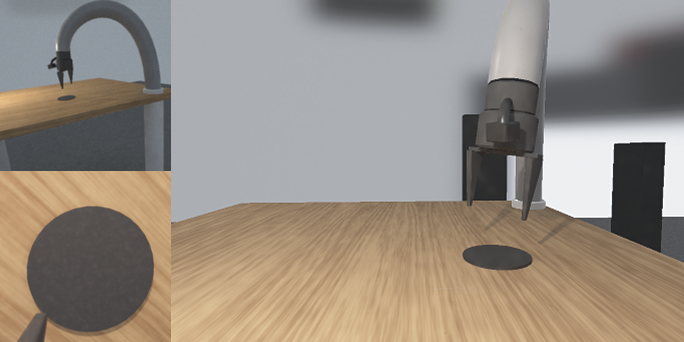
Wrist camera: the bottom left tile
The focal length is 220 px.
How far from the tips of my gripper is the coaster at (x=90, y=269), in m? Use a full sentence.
The coaster at (x=90, y=269) is located 0.061 metres from the end effector's fingertips.

